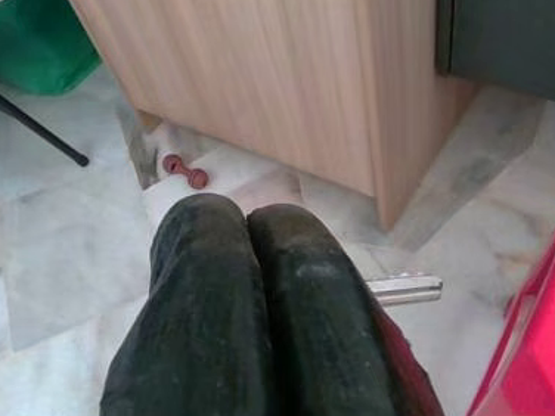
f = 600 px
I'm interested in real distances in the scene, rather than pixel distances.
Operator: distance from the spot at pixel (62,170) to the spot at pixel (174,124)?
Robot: approx. 0.262 meters
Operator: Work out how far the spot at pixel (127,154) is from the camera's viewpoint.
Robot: approx. 1.200 meters
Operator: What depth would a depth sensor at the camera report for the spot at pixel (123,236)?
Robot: approx. 1.082 meters
